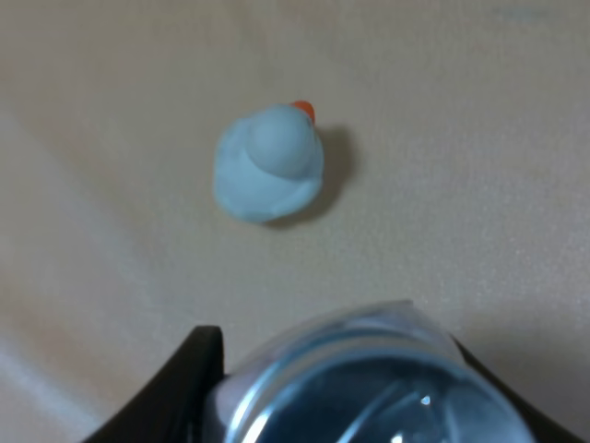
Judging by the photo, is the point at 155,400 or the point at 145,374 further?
the point at 145,374

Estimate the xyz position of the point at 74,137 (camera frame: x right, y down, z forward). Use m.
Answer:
(-0.103, -0.039, 0.261)

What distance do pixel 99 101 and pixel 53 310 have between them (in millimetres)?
97

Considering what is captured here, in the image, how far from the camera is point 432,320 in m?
0.253

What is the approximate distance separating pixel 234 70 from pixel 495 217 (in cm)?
13.8

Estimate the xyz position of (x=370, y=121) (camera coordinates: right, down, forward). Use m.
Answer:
(0.034, -0.047, 0.261)

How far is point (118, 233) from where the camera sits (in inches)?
10.15

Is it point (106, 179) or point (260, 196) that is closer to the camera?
point (260, 196)

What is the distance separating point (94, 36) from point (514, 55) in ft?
0.640

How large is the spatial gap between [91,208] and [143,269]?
1.45 inches

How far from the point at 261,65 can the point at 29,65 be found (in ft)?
0.354

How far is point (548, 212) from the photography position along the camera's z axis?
25.6 centimetres

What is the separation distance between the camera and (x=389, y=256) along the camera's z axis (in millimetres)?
256

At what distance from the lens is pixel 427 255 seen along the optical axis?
25.6 centimetres

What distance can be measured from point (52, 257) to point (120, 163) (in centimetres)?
5.2

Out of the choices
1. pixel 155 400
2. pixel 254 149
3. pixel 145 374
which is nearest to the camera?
pixel 155 400

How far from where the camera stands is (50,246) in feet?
0.845

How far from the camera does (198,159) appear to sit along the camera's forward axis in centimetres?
26.0

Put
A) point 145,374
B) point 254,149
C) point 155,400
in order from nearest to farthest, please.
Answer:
point 155,400
point 254,149
point 145,374

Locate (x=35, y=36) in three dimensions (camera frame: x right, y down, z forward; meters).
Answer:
(-0.122, -0.087, 0.265)

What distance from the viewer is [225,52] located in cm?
26.3

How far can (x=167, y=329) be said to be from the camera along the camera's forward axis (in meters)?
0.254
